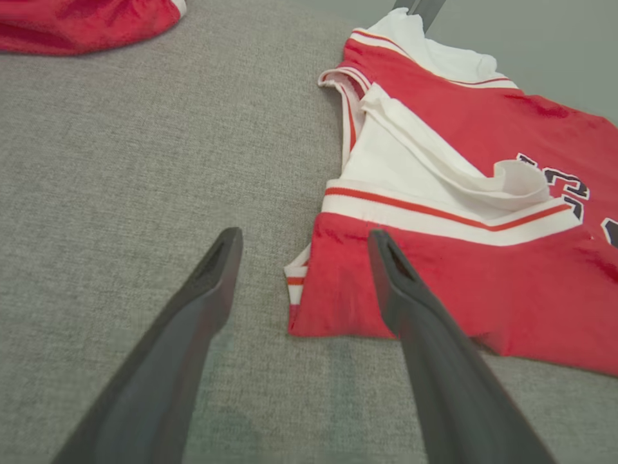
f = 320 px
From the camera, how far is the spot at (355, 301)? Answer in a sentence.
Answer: I'd say 136 millimeters.
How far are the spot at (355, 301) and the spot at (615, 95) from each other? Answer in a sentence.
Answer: It comes to 894 millimeters.
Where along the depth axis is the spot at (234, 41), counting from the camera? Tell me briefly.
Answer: Roughly 208 millimeters from the viewpoint.
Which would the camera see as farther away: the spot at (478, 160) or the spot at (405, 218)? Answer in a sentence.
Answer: The spot at (478, 160) is the more distant one.
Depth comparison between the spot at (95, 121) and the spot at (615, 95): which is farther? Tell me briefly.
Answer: Probably the spot at (615, 95).
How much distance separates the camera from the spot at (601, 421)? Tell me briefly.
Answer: Depth: 156 millimeters.
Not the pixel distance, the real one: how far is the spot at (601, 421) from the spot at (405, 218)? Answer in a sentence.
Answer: The distance is about 142 millimeters.
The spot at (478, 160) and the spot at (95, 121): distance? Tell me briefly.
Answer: Just about 228 millimeters.
